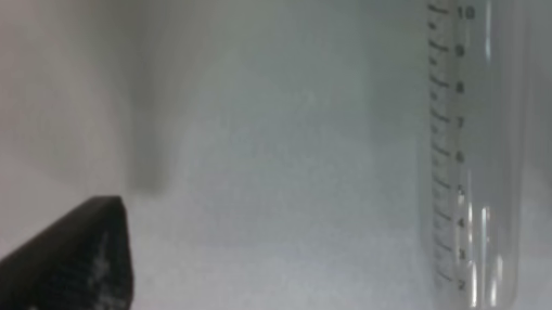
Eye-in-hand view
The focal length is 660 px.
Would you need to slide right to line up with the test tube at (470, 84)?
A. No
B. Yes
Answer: B.
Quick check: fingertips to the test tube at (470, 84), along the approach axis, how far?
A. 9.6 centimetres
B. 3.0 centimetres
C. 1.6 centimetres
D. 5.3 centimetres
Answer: C.
